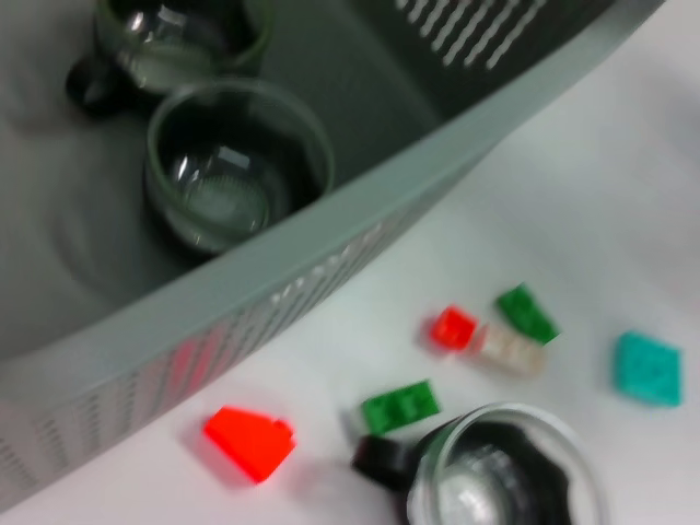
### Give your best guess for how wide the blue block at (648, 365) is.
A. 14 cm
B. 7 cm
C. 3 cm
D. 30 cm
C

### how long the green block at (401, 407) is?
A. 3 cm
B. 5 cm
A

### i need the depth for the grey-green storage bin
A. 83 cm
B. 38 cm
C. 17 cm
B

